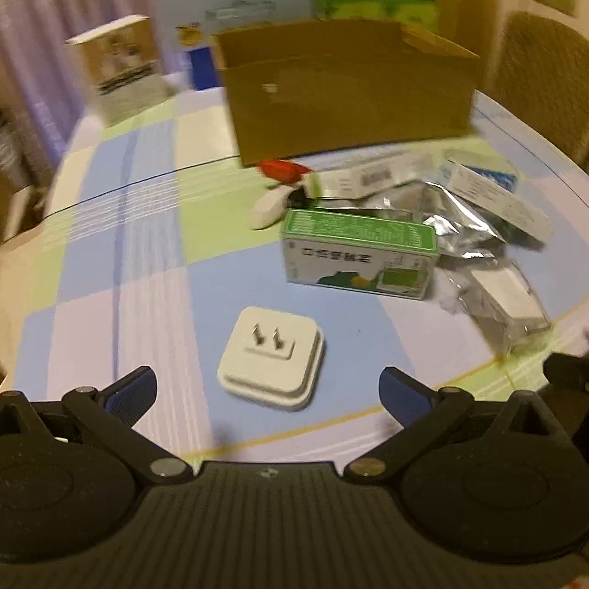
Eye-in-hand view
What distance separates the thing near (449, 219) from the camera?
Looks like 0.266m.
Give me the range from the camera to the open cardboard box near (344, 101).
Around 0.345m.
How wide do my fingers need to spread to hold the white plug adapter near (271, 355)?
The white plug adapter near (271, 355): about 0.065m.
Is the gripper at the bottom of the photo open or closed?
The gripper is open, with its two fingers spread apart.
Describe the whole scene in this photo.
A black gripper reaches over a table covered with a pastel checked cloth, where a white plug adapter lies with its prongs facing up. Behind it are a green-and-white box, shiny silver packaging and other small items. A brown cardboard box stands farther back, with a chair at the upper right.
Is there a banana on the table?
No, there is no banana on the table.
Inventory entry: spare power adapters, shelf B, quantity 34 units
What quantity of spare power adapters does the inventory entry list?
34 units
